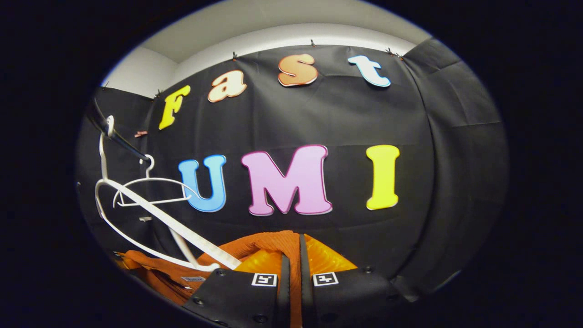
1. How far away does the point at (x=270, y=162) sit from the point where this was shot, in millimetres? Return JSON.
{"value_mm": 558}
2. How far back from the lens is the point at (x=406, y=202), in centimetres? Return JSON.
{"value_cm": 47.8}
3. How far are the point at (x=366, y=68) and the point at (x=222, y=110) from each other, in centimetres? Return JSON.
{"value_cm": 80.1}
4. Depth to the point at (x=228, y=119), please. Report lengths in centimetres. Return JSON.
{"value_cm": 59.4}
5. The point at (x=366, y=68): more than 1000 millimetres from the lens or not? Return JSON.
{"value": false}
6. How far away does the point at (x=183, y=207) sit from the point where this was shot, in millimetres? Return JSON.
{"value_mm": 614}
